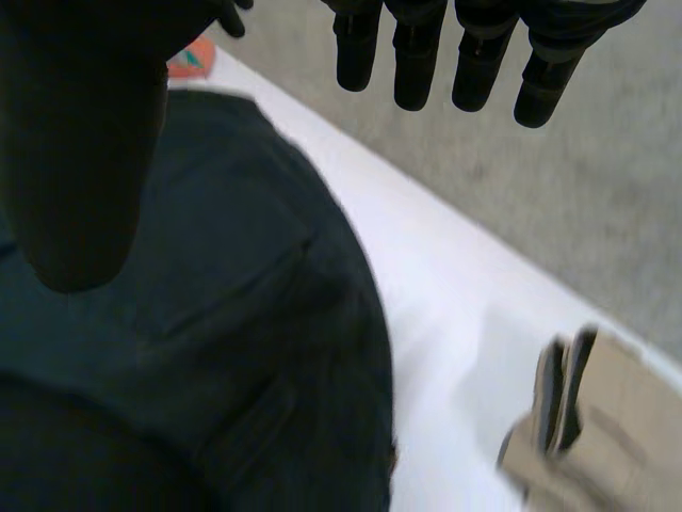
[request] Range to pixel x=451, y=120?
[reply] Estimated at 0.670 m.
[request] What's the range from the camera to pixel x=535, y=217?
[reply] Roughly 0.648 m.
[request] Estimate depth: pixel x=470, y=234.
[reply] 0.662 m, roughly.
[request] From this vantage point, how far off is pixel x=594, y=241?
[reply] Estimated at 0.615 m.
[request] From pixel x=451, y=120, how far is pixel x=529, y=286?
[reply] About 0.285 m.
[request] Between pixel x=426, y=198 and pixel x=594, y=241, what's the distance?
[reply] About 0.255 m.
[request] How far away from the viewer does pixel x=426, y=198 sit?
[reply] Somewhere near 0.695 m.
